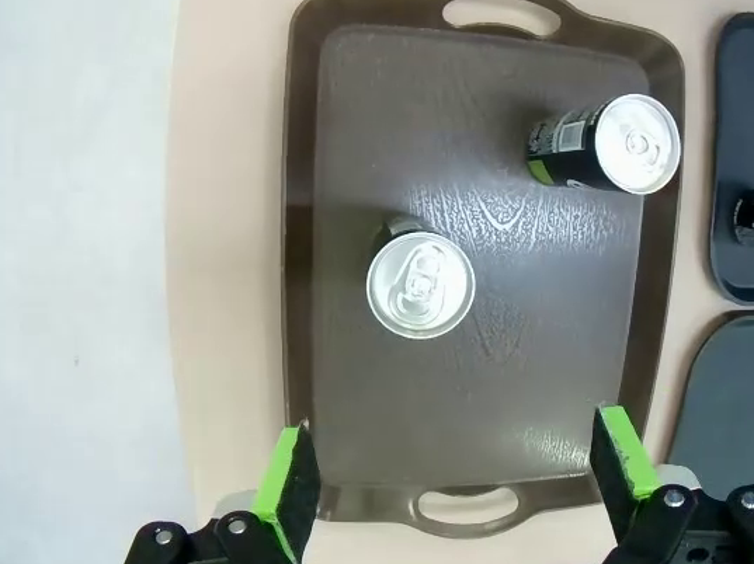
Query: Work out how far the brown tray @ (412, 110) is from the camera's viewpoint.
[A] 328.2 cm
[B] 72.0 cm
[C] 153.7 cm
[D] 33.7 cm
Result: D
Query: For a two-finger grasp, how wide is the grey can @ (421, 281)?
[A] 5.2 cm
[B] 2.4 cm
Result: A
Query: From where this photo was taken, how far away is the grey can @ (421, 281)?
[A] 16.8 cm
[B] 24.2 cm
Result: B
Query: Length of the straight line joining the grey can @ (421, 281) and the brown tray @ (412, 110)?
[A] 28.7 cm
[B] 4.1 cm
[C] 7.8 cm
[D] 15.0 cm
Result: D
